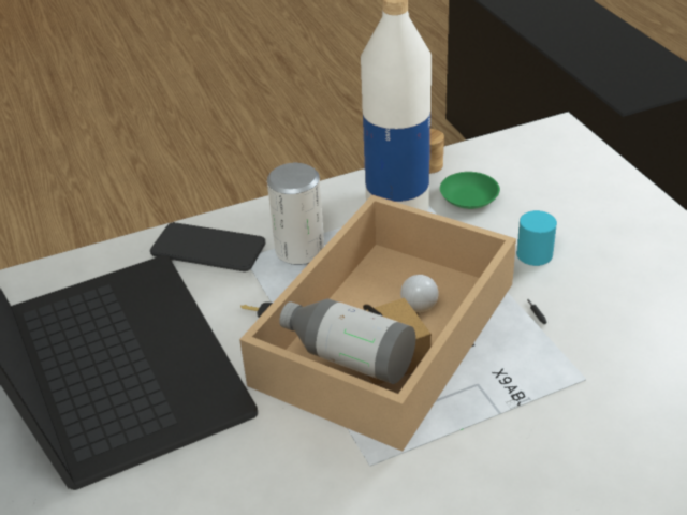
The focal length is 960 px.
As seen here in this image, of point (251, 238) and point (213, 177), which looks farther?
point (213, 177)

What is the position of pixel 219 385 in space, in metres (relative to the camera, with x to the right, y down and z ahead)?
(-0.140, 0.145, 1.089)

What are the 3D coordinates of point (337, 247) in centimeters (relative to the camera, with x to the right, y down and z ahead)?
(-0.7, -1.3, 118.0)

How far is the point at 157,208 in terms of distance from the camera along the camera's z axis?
263.9 centimetres

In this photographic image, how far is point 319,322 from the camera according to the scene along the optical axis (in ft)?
3.340

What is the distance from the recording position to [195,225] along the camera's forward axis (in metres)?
1.323

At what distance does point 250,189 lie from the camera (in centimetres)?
269.0

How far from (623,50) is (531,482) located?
5.119 ft

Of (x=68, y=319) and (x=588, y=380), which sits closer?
(x=588, y=380)

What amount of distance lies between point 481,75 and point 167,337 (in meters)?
1.690

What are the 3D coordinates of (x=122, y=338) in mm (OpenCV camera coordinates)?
(-264, 97, 1154)

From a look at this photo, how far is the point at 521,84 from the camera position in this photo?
2.435 metres

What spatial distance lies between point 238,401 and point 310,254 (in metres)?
0.256

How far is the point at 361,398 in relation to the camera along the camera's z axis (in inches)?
39.37

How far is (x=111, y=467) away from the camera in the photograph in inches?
39.61

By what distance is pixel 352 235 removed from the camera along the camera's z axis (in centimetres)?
120.8

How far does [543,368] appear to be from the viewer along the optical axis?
110.0 cm

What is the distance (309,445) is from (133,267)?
1.240ft

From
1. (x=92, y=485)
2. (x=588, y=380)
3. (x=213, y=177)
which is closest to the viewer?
(x=92, y=485)

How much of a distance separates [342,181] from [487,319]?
355 mm

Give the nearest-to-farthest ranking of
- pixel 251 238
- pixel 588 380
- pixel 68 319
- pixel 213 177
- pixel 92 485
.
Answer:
pixel 92 485 < pixel 588 380 < pixel 68 319 < pixel 251 238 < pixel 213 177

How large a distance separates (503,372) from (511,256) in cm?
15.2
